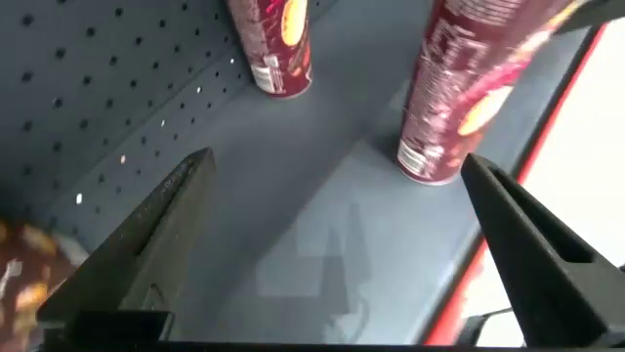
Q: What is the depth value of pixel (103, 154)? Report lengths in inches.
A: 10.8 in
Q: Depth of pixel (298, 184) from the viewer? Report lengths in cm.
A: 31.0 cm
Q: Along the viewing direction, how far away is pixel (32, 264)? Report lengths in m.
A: 0.217 m
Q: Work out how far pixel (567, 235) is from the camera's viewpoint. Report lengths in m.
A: 0.082 m
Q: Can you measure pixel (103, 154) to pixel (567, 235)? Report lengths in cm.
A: 31.8 cm
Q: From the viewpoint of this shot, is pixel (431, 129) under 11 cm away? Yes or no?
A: no
